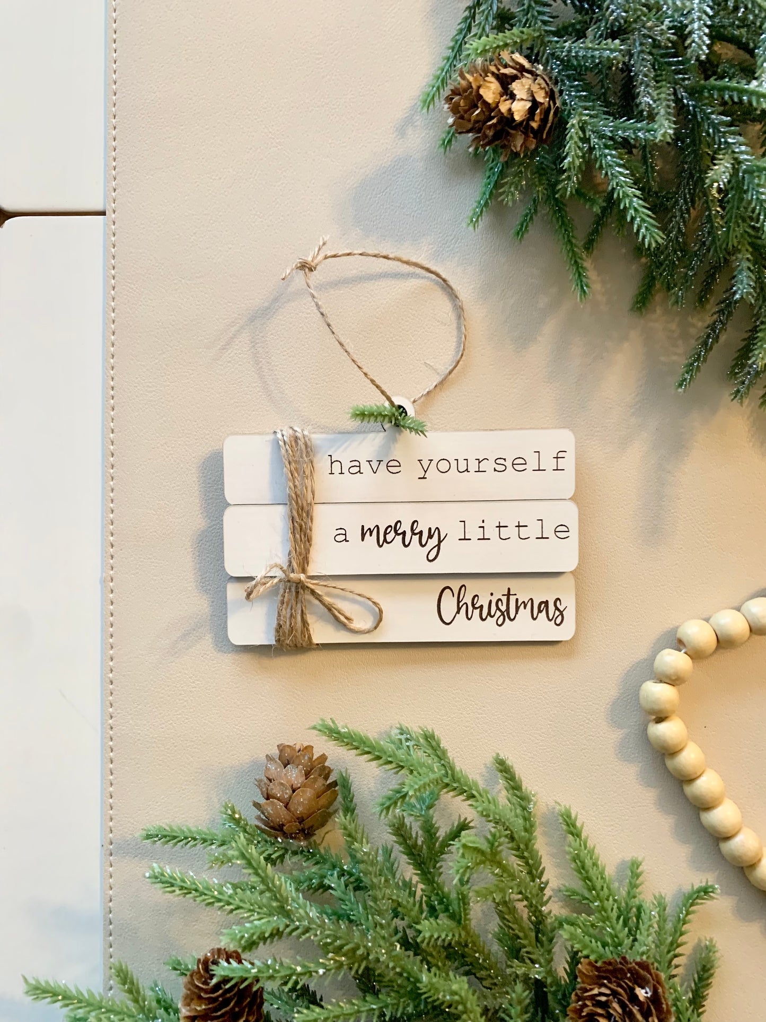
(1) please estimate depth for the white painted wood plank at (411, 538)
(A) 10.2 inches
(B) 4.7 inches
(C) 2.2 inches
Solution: (A) 10.2 inches
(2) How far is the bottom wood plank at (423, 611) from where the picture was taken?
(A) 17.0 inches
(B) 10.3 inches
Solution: (B) 10.3 inches
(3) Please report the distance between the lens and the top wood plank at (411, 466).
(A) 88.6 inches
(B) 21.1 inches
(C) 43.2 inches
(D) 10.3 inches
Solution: (D) 10.3 inches
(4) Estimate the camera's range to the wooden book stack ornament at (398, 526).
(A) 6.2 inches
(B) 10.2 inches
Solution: (B) 10.2 inches
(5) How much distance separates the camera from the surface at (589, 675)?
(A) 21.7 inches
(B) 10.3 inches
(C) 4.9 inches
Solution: (B) 10.3 inches
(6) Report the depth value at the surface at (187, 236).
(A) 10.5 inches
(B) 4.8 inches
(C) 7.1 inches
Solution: (A) 10.5 inches
